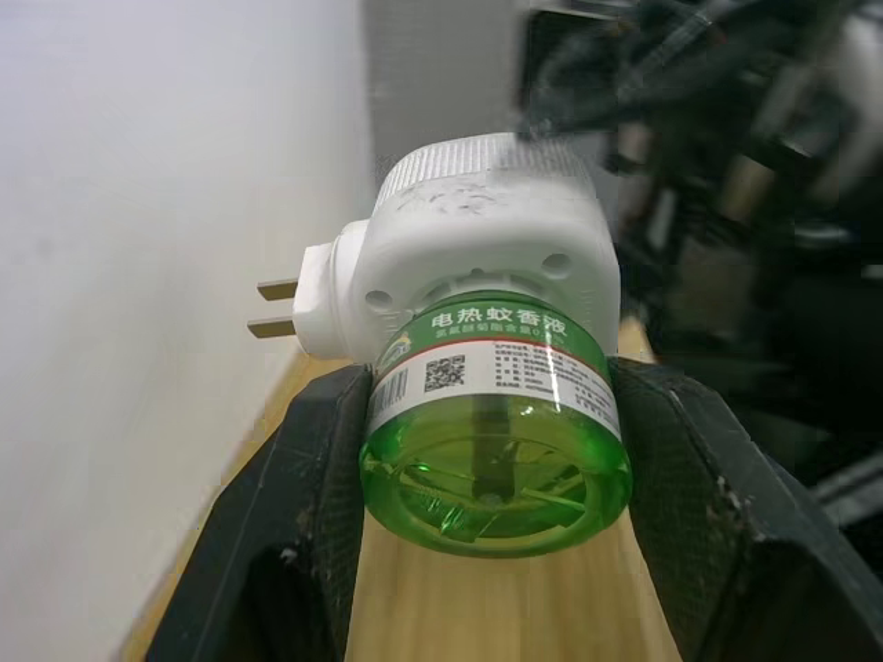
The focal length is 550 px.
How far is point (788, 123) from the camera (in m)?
0.123
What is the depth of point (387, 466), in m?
0.076
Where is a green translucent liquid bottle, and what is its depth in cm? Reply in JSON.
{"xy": [494, 458], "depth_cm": 7.3}
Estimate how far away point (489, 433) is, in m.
0.071
